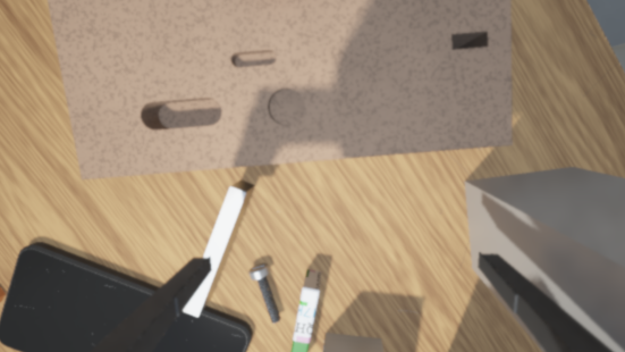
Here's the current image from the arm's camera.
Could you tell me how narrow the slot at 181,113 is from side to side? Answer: 12 mm.
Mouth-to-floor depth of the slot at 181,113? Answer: 15 mm.
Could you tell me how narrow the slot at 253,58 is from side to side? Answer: 6 mm.
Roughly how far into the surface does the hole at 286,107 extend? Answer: 4 mm.
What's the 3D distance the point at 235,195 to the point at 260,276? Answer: 50 mm.
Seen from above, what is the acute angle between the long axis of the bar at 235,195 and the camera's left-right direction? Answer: 68 degrees.
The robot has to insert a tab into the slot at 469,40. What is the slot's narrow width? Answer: 6 mm.
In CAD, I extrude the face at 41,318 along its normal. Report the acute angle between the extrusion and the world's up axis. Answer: 0 degrees.
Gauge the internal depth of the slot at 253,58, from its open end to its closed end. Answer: 6 mm.
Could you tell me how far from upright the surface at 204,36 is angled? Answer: 90 degrees.
